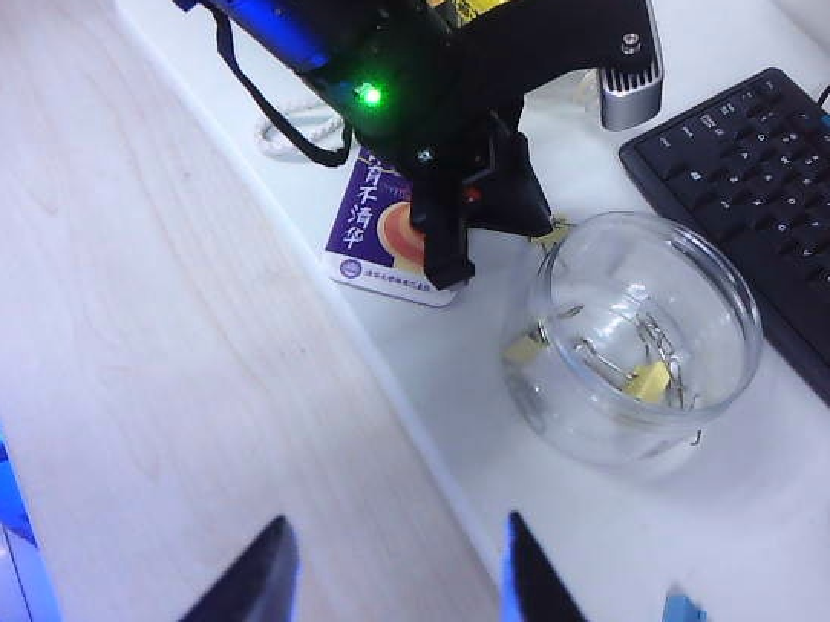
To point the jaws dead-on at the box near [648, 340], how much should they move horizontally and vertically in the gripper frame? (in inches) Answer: It's 3.8 in to the right and 5.8 in down.
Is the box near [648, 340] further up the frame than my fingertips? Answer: Yes.
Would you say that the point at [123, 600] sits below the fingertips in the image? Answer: Yes.
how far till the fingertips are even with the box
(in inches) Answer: About 8.9 in.
